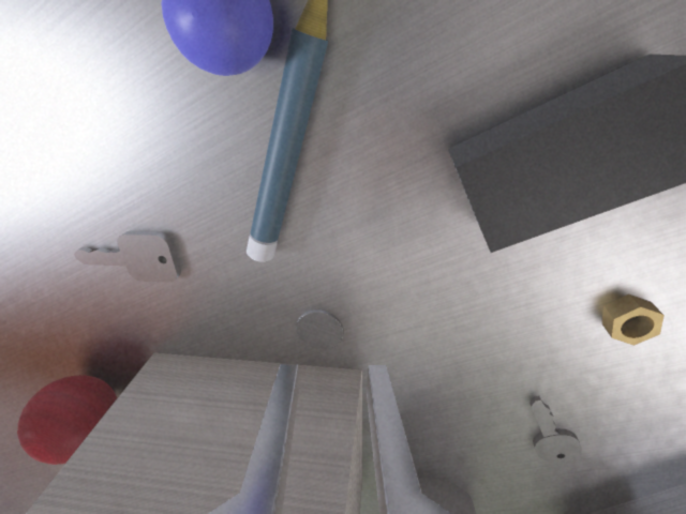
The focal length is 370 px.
Query: Estimate the camera's range to the spot at pixel (44,472).
Result: Roughly 0.276 metres
Query: Camera-wise, the pen at (288,127) or the spot at pixel (598,353), which is closer?
Result: The pen at (288,127)
Query: which one is more distant the block at (579,153) or the nut at (636,327)
Result: The nut
